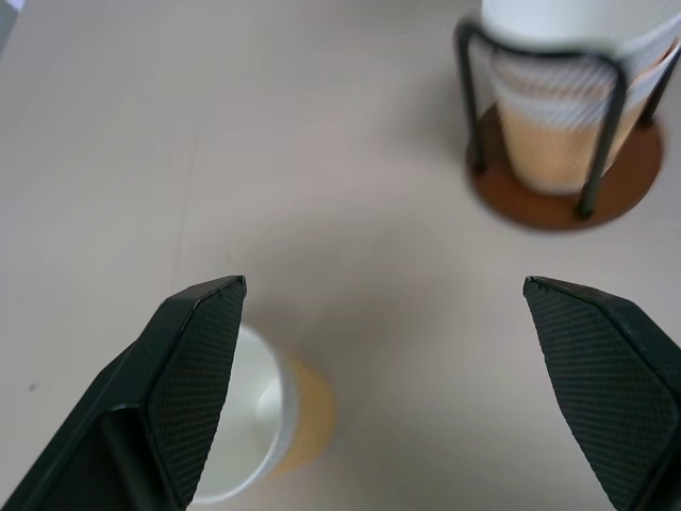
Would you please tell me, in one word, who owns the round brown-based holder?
Unknown

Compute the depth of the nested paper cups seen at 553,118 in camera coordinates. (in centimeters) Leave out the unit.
17.6

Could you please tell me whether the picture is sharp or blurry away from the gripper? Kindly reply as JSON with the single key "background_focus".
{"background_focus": "blurry"}

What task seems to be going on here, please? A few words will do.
Picking up and stacking paper cups

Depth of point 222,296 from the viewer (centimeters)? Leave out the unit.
8.8

